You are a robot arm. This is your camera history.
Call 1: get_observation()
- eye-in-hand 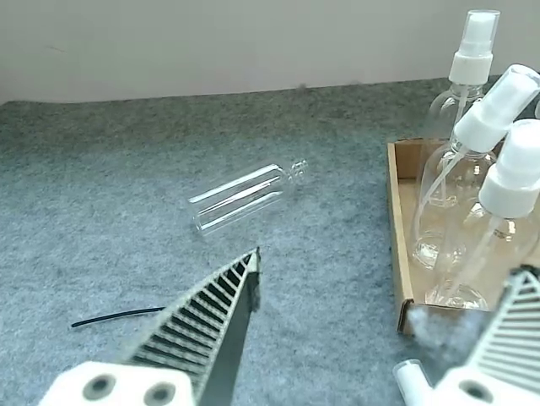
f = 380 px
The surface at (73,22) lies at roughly 454 millimetres from the camera.
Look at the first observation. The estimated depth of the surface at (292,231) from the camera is 316 millimetres.
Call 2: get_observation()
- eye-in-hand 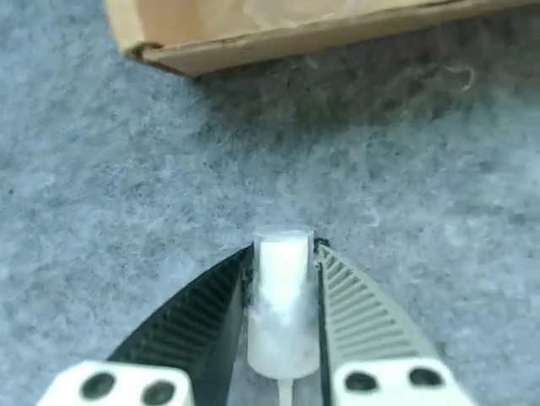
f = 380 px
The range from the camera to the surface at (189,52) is 73 millimetres.
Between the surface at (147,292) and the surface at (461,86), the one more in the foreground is the surface at (461,86).
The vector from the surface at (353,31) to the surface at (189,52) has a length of 35 millimetres.
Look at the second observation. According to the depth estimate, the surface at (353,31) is 81 millimetres from the camera.
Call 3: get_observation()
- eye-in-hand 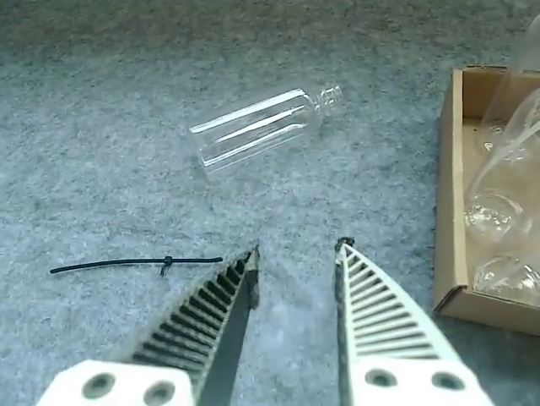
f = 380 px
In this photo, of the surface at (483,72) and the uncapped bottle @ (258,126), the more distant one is the uncapped bottle @ (258,126).
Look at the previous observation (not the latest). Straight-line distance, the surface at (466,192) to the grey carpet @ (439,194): 8 millimetres.
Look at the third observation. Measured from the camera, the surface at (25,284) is 239 millimetres away.
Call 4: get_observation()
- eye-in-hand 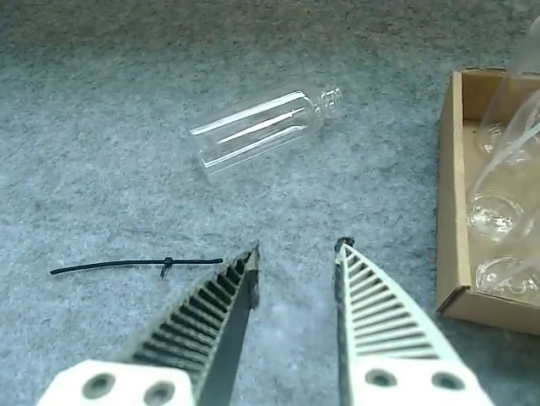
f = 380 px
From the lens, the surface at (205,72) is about 334 millimetres away.
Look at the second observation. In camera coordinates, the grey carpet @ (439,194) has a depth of 114 millimetres.
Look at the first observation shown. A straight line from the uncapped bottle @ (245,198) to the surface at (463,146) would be 191 millimetres long.
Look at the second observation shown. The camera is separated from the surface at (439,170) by 113 millimetres.
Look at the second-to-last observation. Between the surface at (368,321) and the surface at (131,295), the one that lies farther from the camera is the surface at (131,295).
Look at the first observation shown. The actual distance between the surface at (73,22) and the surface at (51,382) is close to 398 millimetres.
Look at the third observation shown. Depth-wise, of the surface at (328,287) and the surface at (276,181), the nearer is the surface at (328,287).
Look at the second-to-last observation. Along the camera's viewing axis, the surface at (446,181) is 221 millimetres out.
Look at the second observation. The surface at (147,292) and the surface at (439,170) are 100 millimetres apart.
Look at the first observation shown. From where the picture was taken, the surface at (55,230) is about 355 millimetres away.
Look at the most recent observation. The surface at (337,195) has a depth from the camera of 251 millimetres.
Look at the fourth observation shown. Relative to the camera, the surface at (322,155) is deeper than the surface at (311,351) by 70 millimetres.
